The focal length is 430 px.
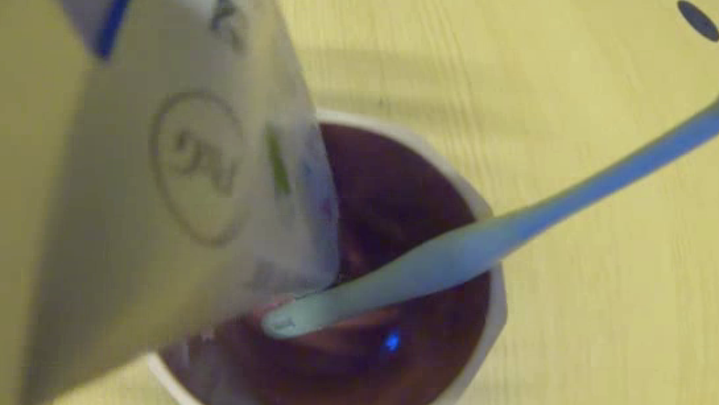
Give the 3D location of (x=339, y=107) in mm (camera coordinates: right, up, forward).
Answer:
(-9, 51, 194)

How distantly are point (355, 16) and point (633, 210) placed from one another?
7.57 inches

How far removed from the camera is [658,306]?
7.05 inches

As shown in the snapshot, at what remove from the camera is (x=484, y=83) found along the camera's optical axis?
20.4 centimetres

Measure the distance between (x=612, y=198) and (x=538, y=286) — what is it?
0.231 feet

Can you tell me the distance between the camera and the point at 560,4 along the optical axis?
231 mm

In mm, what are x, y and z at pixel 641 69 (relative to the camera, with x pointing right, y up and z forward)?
(193, 100, 223)

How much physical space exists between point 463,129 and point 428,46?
0.057m

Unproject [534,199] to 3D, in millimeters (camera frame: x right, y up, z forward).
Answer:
(83, 1, 188)

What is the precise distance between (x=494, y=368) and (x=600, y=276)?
74 millimetres

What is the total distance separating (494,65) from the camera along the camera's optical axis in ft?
0.683

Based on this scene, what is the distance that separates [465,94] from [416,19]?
2.33 inches

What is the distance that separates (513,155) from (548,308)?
0.273 feet

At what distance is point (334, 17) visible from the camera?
20.9 cm

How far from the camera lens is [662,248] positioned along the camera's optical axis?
0.618 ft

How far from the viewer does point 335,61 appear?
0.660ft

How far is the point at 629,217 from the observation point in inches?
7.51

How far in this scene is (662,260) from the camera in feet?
0.611
